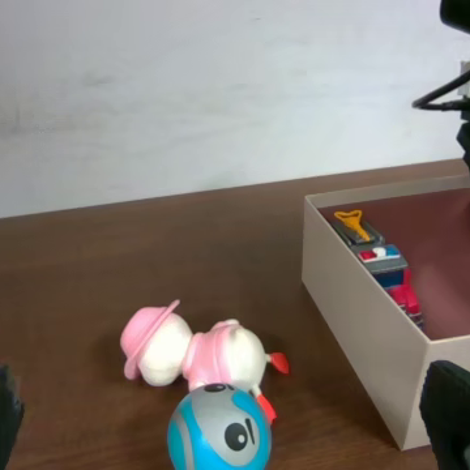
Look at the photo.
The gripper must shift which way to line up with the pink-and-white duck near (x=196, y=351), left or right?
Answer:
Left
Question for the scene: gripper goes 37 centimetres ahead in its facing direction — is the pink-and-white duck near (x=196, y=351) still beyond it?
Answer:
No
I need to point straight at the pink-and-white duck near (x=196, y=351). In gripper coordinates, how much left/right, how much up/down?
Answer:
Left: 2.0 centimetres and down: 13.2 centimetres
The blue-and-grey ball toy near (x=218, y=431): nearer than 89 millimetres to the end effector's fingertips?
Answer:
No
